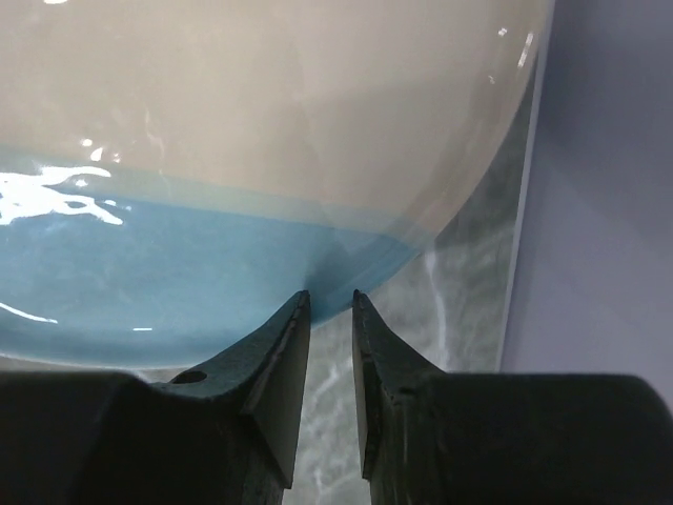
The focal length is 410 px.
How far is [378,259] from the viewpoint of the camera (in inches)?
6.24

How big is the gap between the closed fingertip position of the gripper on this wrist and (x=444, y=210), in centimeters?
5.4

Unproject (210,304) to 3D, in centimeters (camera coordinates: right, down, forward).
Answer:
(-4.9, 2.0, 15.2)

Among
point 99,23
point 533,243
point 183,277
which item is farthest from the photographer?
point 533,243

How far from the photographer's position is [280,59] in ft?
0.37

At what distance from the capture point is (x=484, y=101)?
0.13m

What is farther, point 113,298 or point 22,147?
point 113,298

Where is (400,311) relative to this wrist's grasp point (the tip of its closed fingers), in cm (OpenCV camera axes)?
(2.9, 0.8, 2.9)

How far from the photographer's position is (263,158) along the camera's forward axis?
12.8 centimetres

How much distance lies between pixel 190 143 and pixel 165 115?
0.01m

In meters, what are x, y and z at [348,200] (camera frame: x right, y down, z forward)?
(0.001, -0.017, 0.141)

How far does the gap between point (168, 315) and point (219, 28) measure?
98mm

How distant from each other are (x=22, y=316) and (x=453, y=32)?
0.17 metres

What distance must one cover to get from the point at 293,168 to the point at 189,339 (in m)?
0.08

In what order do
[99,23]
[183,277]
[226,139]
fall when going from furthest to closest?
[183,277] → [226,139] → [99,23]

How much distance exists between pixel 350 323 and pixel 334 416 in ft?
0.21

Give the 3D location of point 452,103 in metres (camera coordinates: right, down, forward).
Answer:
(0.035, -0.047, 0.132)

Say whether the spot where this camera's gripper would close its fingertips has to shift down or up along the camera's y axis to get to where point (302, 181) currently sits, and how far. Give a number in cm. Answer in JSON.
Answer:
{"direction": "up", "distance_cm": 4.1}

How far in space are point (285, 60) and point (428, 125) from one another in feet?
0.16

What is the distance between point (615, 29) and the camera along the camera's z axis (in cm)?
12.4

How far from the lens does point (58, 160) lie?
0.377 ft

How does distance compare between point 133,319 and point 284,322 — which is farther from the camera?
point 133,319

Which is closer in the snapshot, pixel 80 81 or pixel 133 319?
pixel 80 81

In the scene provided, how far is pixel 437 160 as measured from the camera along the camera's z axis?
0.14 m

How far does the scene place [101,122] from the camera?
0.11 m

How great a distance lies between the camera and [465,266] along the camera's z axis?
174mm

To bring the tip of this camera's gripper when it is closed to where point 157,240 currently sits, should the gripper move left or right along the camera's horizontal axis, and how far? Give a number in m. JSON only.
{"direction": "left", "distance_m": 0.056}
